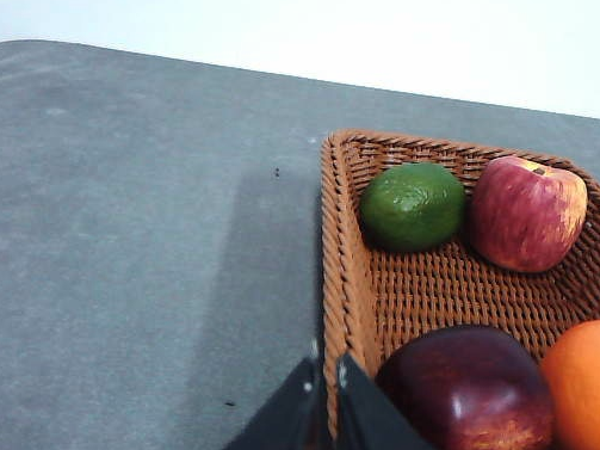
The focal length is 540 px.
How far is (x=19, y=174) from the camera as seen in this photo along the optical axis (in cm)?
41.5

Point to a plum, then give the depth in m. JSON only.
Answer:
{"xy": [472, 399], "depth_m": 0.188}

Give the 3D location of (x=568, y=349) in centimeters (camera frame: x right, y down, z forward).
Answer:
(11.5, 5.3, 22.6)

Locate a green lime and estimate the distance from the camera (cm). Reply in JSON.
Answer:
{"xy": [413, 207], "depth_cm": 33.2}

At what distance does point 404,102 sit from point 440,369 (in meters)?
0.54

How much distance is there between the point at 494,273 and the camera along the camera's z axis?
0.36 meters

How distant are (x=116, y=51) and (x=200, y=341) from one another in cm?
53.5

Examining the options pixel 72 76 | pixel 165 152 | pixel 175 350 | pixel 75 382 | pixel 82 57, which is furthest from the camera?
pixel 82 57

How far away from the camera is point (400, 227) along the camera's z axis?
0.33 m

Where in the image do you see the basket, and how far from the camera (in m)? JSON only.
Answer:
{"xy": [461, 296], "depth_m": 0.332}

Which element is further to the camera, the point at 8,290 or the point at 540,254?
the point at 540,254

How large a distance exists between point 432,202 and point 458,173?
0.08 m

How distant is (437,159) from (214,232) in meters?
0.17

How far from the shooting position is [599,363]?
21.1 cm

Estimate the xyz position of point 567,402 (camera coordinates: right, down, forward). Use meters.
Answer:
(0.106, 0.071, 0.209)

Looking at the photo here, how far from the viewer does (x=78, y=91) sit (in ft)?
1.89

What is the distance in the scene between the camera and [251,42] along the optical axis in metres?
0.70

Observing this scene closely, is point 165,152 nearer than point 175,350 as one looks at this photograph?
No

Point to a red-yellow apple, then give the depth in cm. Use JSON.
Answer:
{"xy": [526, 211], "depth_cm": 32.3}

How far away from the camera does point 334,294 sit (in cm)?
23.4

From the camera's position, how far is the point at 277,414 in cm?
9.6
